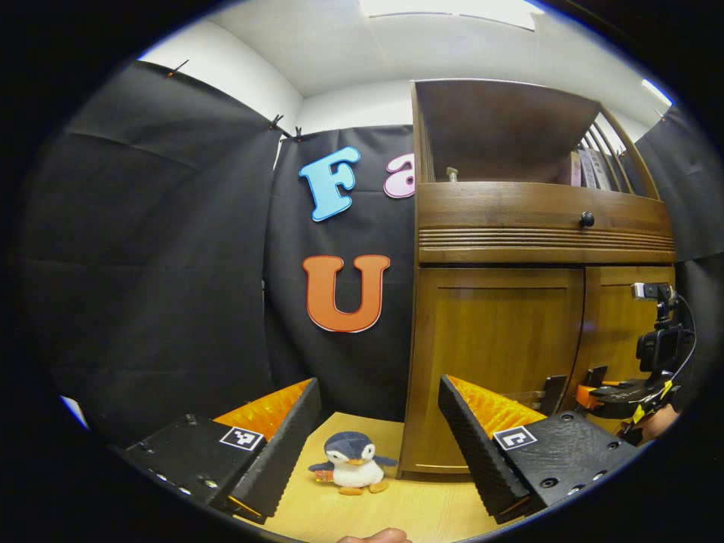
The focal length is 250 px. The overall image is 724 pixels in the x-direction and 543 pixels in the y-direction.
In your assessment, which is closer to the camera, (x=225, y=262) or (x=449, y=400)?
(x=449, y=400)

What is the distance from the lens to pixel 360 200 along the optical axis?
80.2cm

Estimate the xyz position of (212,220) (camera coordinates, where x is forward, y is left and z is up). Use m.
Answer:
(0.580, 0.430, 0.163)

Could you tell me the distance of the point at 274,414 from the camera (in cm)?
9.4

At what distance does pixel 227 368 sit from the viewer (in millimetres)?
588

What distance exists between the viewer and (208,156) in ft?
1.744

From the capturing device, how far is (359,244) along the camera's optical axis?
2.581ft

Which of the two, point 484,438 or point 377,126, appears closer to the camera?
point 484,438

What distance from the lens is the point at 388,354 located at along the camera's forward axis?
726 mm

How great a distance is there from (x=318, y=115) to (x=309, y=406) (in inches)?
64.25

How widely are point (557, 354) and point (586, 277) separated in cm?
14.1

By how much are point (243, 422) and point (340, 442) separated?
354mm

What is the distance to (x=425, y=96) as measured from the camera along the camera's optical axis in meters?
0.448

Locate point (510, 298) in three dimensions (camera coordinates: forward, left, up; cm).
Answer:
(28.6, -20.5, -4.2)

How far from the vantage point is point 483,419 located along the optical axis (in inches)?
3.19

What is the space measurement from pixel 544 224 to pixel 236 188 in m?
0.783

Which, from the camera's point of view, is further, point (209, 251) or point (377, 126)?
point (377, 126)
